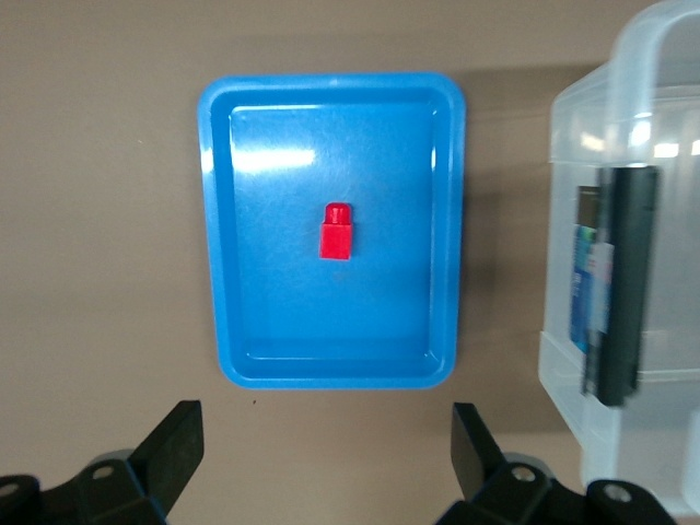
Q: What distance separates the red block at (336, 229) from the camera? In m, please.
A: 0.434 m
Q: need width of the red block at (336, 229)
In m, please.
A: 0.031 m
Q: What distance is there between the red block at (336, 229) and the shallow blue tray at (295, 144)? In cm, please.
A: 10.1 cm
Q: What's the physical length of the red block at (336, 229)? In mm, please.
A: 58 mm
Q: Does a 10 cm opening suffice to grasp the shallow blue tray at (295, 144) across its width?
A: No
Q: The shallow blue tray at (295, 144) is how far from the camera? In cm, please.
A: 44.7 cm
